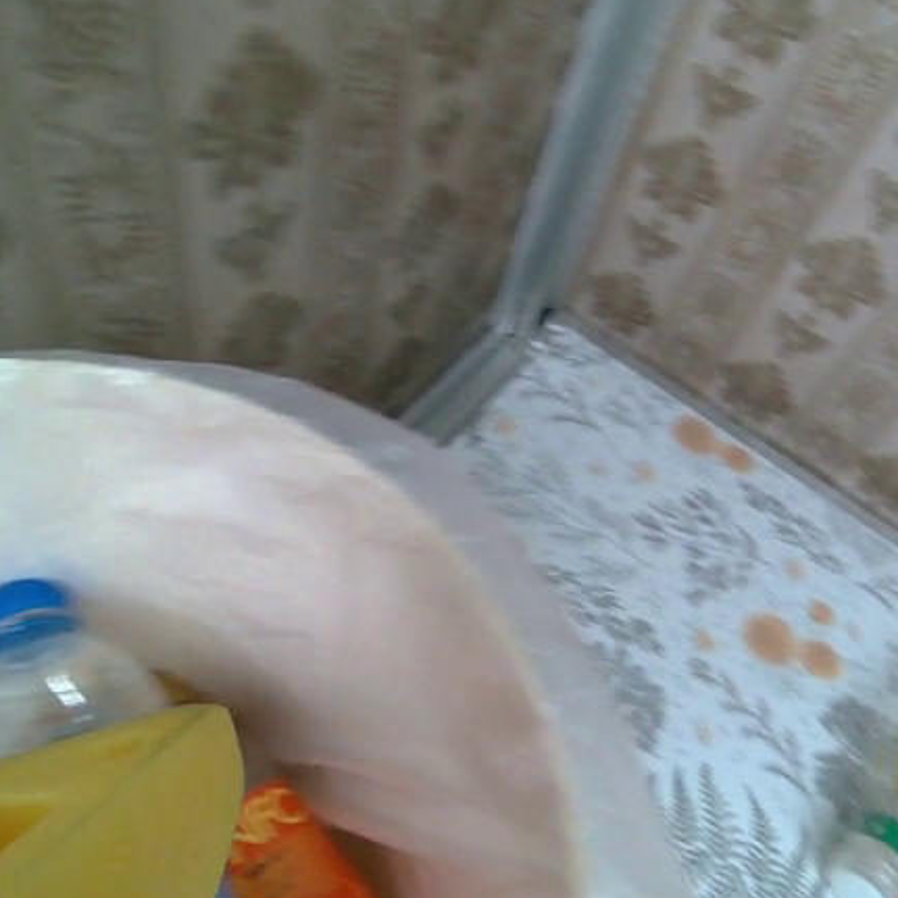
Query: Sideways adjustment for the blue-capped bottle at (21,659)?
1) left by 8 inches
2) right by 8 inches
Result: 1)
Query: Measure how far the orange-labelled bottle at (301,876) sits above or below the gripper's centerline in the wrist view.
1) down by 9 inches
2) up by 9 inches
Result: 1)
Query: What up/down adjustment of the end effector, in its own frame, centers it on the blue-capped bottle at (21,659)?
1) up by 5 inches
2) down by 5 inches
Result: 2)
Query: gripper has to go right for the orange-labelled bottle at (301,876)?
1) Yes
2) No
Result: 2)
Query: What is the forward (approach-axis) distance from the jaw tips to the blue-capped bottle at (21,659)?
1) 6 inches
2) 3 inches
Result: 1)
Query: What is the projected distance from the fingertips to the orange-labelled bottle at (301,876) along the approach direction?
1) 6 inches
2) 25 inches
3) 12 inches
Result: 1)
